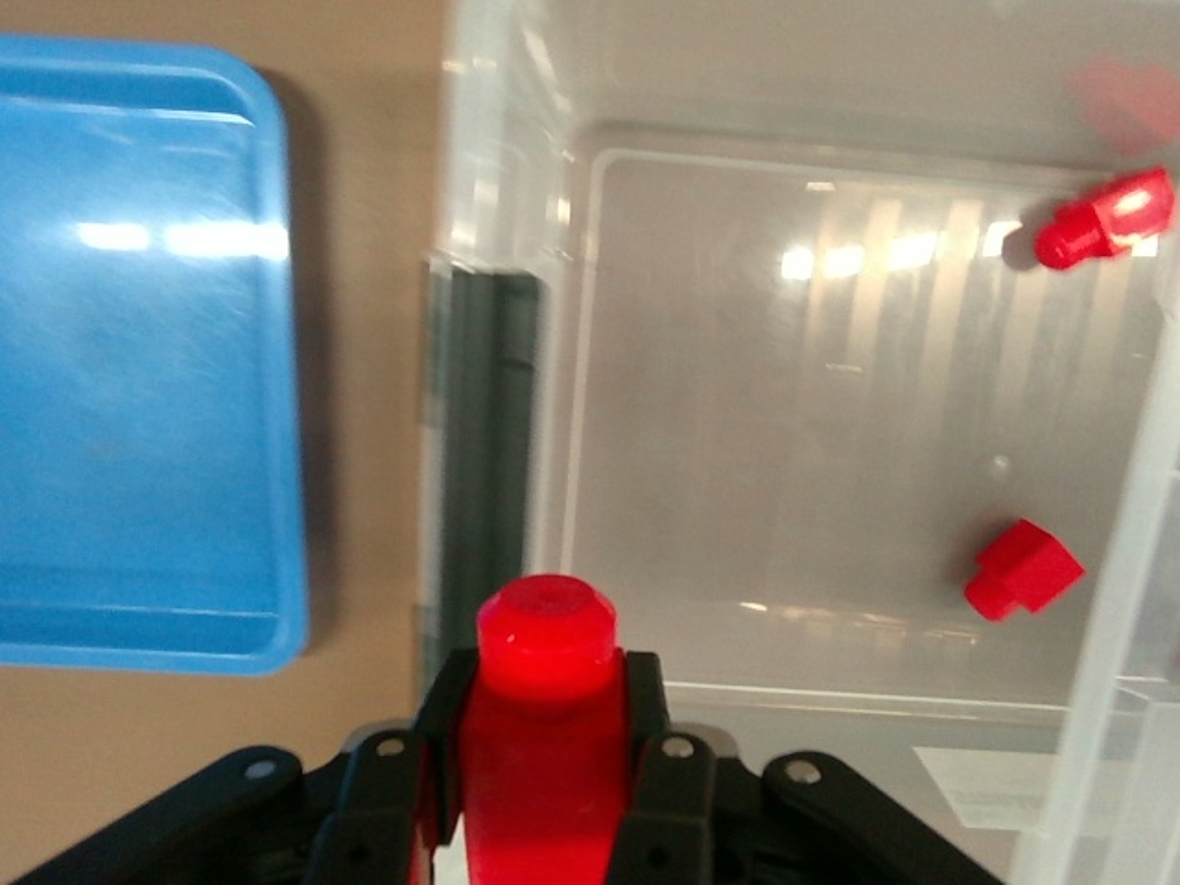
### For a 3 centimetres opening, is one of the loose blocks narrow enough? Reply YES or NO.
NO

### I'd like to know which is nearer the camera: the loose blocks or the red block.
the red block

